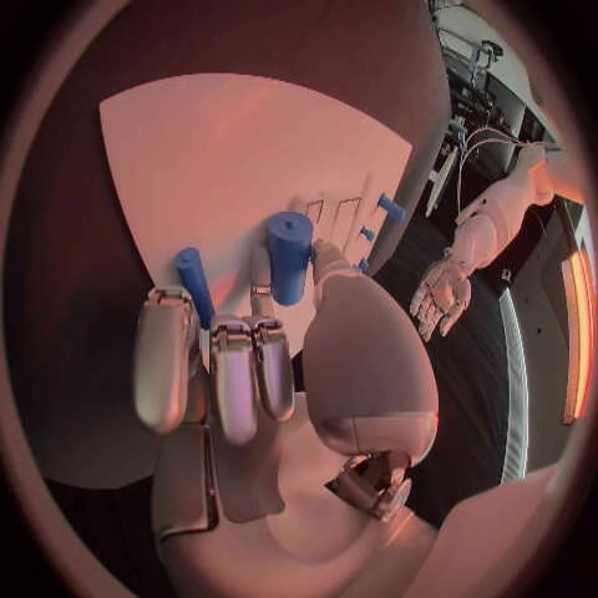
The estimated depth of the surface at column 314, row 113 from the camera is 88 mm.
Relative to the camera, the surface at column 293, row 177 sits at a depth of 111 mm.
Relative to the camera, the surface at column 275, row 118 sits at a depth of 76 mm.
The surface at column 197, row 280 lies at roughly 84 mm from the camera.
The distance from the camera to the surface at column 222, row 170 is 76 mm.
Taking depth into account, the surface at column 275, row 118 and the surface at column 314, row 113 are 32 mm apart.
